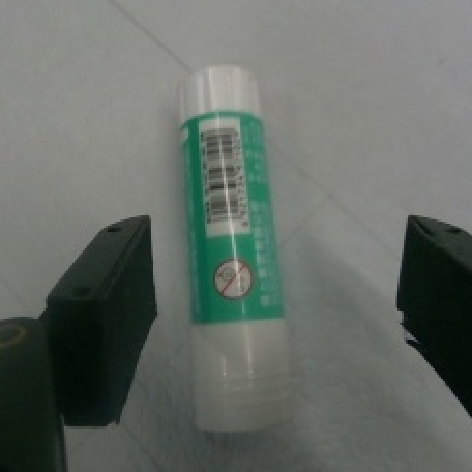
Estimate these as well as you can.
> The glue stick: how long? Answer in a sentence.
That's around 9.3 cm.
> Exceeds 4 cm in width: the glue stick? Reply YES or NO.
NO.
